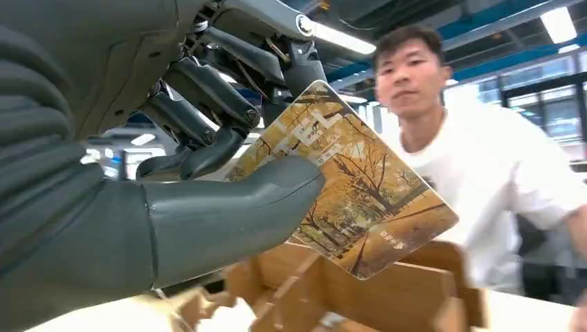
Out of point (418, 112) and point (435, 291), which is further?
point (418, 112)

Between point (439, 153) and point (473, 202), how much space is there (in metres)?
0.126

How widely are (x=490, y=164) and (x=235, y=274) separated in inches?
21.48

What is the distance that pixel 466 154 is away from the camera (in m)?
0.623

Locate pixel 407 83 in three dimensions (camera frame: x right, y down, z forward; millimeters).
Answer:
(226, -187, 628)

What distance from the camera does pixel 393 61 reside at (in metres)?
0.639

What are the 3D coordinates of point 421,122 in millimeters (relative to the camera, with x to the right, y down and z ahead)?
(274, -112, 672)

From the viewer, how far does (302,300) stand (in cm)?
21.8

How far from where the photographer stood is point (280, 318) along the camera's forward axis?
0.205m

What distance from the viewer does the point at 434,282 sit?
0.165m

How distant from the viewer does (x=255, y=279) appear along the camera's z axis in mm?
304

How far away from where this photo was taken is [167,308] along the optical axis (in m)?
0.476

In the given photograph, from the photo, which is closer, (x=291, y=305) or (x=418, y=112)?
(x=291, y=305)

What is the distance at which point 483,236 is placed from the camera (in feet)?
2.055

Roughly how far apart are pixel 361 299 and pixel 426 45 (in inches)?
23.09

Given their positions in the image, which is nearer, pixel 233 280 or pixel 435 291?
pixel 435 291

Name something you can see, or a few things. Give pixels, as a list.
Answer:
- cardboard box (388, 290)
- card (360, 200)

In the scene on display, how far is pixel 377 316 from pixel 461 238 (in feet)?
1.712
